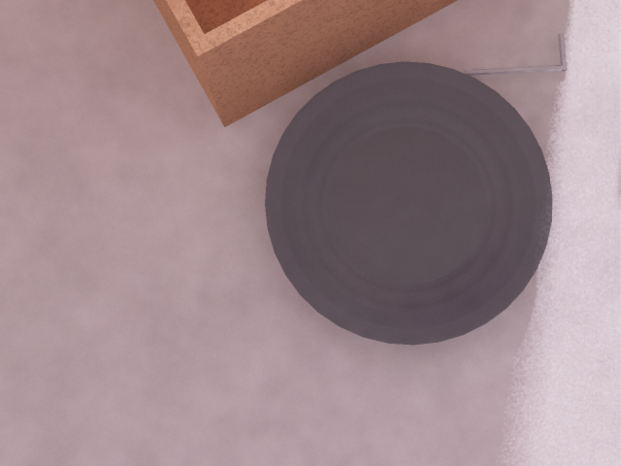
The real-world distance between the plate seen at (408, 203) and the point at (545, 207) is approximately 10 cm.
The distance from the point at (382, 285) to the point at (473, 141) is 12 cm.
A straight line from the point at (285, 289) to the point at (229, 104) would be 14 cm long.
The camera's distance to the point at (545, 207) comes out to 78 cm.
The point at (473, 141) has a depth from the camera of 80 cm.
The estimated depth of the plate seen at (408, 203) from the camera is 80 cm.
